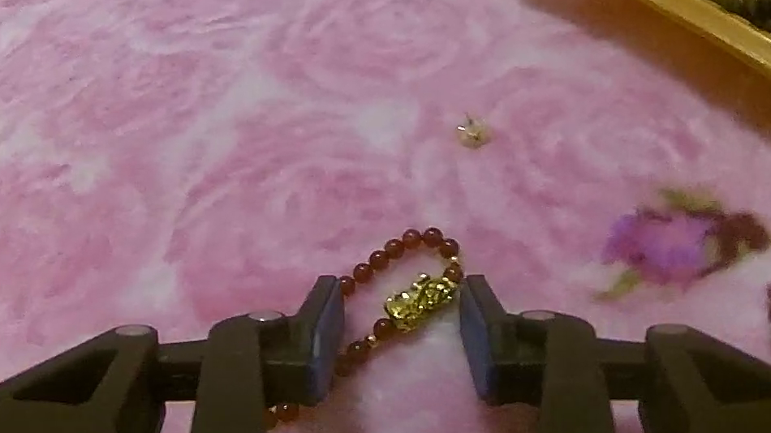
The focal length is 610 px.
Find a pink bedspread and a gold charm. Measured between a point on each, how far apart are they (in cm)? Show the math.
Pink bedspread: at (178, 77), depth ≈ 30.1 cm
Gold charm: at (426, 297), depth ≈ 16.3 cm
Difference across the image ≈ 14.7 cm
Depth difference = 30.1 − 16.3 = 13.8 cm
Straight-line distance = √(difference across the image² + depth difference²) = √(14.7² + 13.8²) = 20.2 cm
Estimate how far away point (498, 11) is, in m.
0.290
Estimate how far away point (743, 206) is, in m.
0.166
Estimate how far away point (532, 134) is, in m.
0.212
